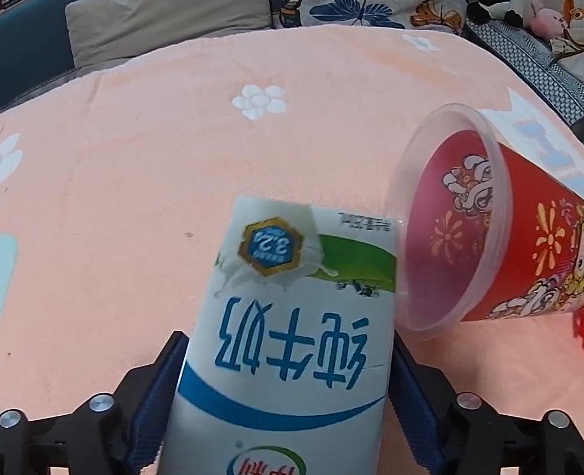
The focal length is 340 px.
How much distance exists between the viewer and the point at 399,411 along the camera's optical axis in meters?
0.090

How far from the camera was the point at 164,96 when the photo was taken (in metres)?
0.243

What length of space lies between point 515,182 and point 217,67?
259mm

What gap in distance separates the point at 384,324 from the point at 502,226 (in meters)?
0.048

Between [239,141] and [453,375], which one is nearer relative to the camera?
[453,375]

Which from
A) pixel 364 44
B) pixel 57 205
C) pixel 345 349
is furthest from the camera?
pixel 364 44

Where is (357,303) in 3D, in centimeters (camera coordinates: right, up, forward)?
(2.1, -2.1, 10.4)

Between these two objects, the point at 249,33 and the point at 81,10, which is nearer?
the point at 249,33

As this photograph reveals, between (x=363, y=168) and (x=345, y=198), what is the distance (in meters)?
0.027

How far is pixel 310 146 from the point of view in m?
0.209

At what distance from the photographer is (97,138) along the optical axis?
217 millimetres

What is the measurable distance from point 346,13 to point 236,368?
0.950 meters

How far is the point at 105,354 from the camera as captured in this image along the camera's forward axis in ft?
0.439

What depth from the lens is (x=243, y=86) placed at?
248 mm

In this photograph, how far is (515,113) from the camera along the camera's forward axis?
0.250 metres

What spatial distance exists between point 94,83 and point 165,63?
75 millimetres

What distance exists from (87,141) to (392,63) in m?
0.270

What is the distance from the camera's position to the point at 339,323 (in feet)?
0.329

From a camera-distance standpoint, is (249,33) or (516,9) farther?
(516,9)

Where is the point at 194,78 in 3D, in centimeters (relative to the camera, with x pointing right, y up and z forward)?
(-8.1, 13.6, 25.7)

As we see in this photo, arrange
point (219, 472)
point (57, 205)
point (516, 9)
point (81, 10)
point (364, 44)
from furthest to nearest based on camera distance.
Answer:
point (516, 9)
point (81, 10)
point (364, 44)
point (57, 205)
point (219, 472)

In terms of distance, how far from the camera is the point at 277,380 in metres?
0.090

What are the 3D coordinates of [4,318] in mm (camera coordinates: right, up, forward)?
(-167, -46, 139)
